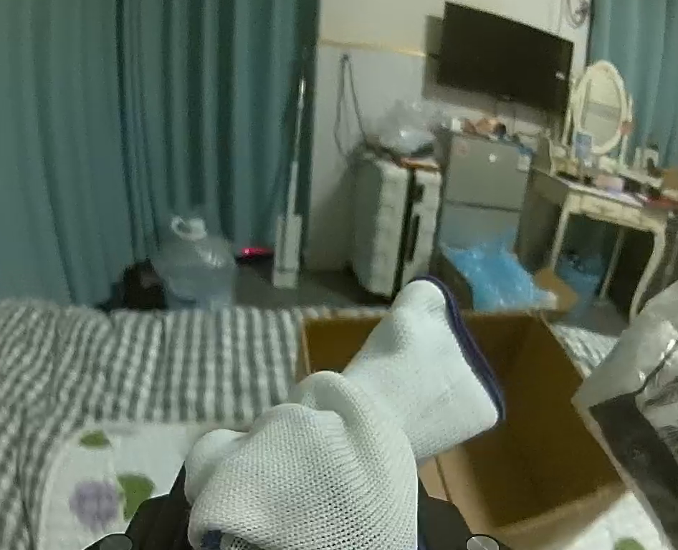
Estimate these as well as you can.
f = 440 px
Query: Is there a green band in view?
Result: nope
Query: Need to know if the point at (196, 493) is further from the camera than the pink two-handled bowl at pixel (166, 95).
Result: No pink two-handled bowl in view, so I can't say.
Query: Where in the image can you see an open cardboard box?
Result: (515, 443)
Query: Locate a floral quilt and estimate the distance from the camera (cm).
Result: (99, 486), 28.9 cm
